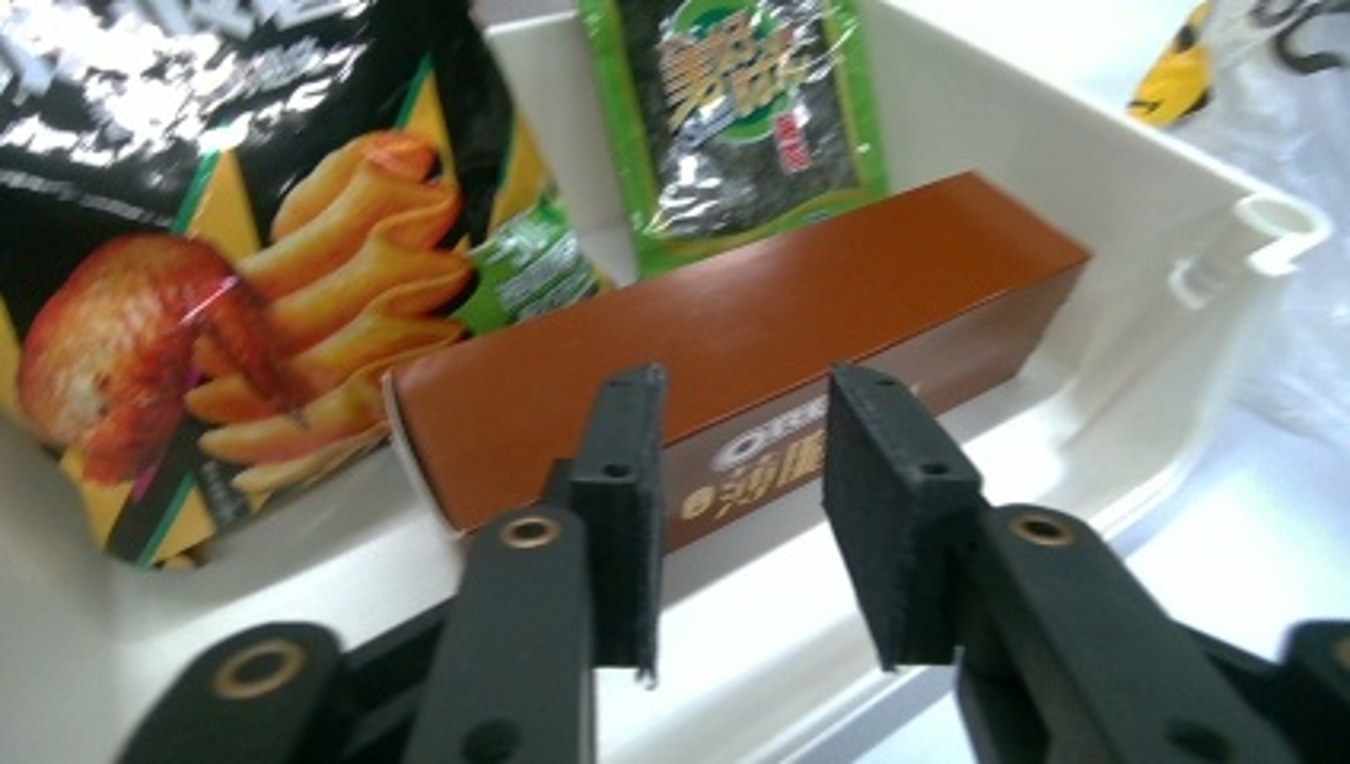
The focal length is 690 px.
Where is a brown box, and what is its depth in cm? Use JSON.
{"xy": [765, 319], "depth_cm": 16.8}
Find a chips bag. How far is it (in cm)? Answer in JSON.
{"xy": [240, 240], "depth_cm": 13.9}
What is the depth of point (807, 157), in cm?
24.4
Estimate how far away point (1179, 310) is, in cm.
17.7
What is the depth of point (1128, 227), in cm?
19.8
